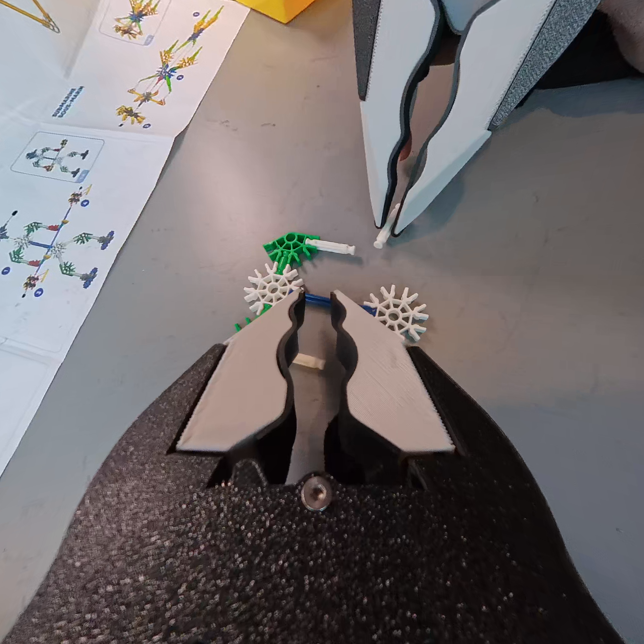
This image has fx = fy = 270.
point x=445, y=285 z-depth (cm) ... 16.6
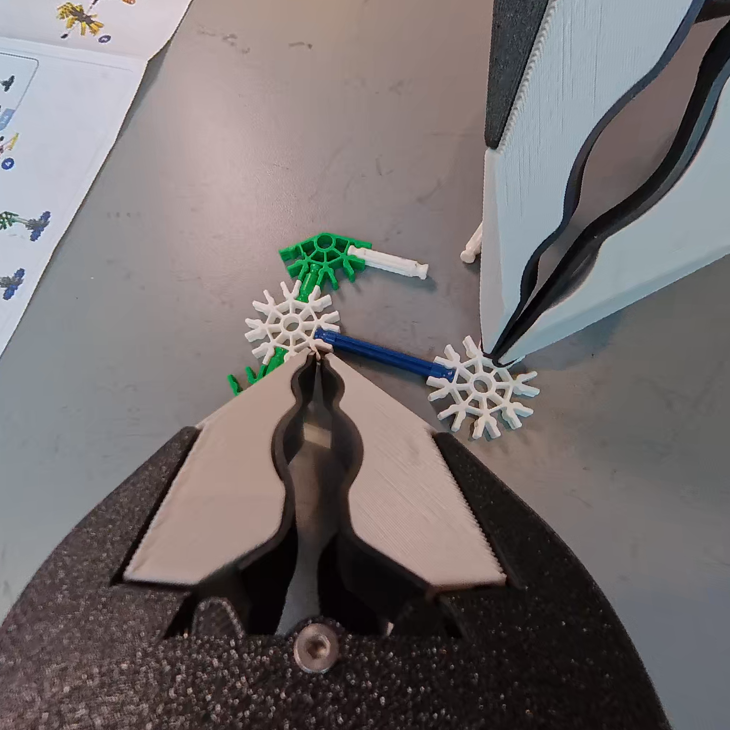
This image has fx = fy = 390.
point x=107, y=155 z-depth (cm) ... 19.0
